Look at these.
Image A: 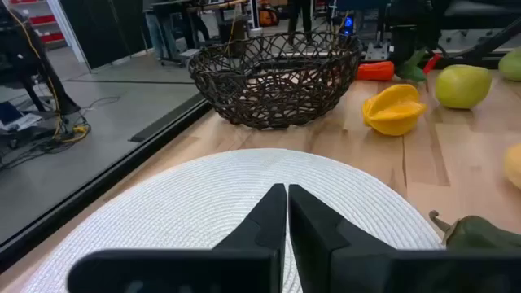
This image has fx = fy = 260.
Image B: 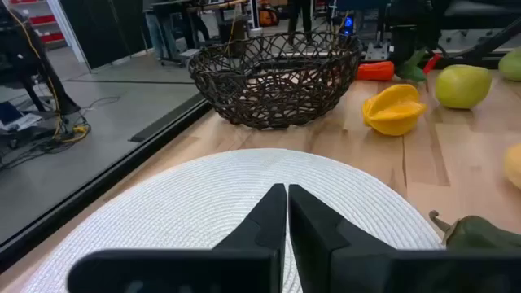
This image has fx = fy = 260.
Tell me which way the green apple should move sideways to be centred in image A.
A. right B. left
B

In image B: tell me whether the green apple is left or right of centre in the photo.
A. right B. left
A

